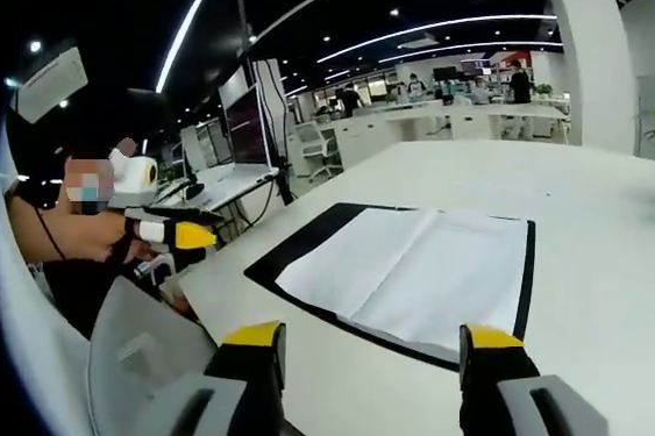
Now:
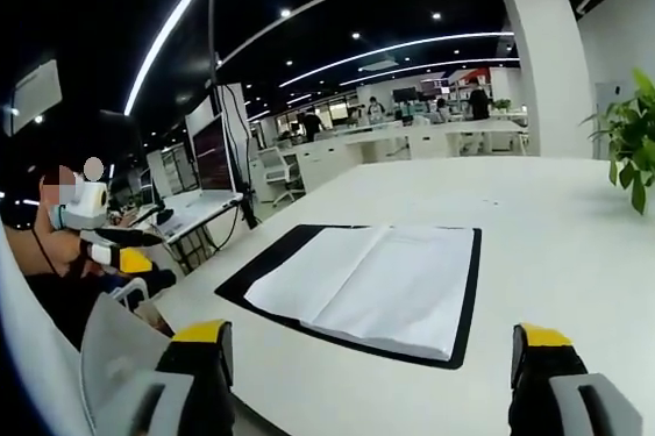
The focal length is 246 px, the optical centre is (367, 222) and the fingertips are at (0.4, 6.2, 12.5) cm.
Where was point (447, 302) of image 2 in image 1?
[502, 304]
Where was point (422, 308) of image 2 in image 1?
[476, 309]
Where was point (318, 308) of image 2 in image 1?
[358, 301]
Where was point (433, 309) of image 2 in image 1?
[487, 312]
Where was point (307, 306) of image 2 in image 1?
[346, 298]
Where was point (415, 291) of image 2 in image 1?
[468, 288]
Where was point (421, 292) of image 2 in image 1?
[475, 290]
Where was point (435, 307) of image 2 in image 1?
[490, 309]
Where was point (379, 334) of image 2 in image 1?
[427, 338]
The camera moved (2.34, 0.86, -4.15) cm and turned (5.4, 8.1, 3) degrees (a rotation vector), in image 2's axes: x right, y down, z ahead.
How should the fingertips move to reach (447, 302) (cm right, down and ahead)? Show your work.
Same point in image 1: (502, 304)
Lens distortion: too large to triangulate
Depth by eye ≈ 30.0 cm
Right of the camera ≈ 10.5 cm
Down from the camera ≈ 10.6 cm
Offset = (right, down, depth) - fingertips = (10.5, 10.6, 30.0) - (0.4, 6.2, 12.5) = (10.1, 4.4, 17.5) cm
Between the fingers? no
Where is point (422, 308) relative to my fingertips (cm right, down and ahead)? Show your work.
Same point in image 1: (476, 309)
Lens distortion: too large to triangulate
Depth by eye ≈ 30.0 cm
Right of the camera ≈ 7.2 cm
Down from the camera ≈ 11.2 cm
Offset = (right, down, depth) - fingertips = (7.2, 11.2, 30.0) - (0.4, 6.2, 12.5) = (6.8, 5.0, 17.5) cm
Between the fingers? no
